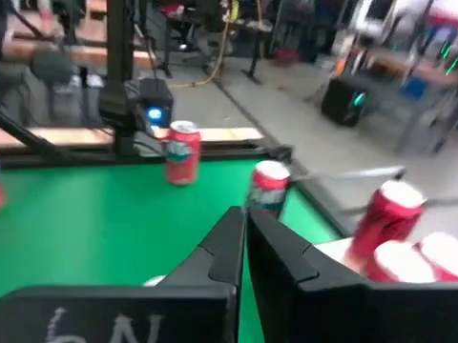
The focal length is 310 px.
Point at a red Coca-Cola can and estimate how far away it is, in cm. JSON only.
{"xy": [390, 218], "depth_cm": 41.1}
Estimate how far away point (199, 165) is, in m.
0.726
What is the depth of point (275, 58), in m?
4.780
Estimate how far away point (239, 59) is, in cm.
468.8
